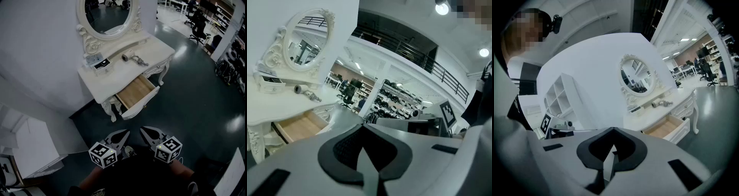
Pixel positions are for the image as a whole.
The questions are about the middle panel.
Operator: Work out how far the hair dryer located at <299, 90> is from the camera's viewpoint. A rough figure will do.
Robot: The depth is 49 cm.
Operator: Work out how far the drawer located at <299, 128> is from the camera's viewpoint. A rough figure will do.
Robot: The depth is 41 cm.
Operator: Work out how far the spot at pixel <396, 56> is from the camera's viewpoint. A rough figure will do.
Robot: The depth is 270 cm.
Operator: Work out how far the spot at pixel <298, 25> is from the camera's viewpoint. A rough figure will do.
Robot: The depth is 212 cm.
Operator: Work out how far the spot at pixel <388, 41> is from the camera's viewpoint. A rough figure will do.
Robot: The depth is 301 cm.
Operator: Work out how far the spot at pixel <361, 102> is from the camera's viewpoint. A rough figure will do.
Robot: The depth is 375 cm.
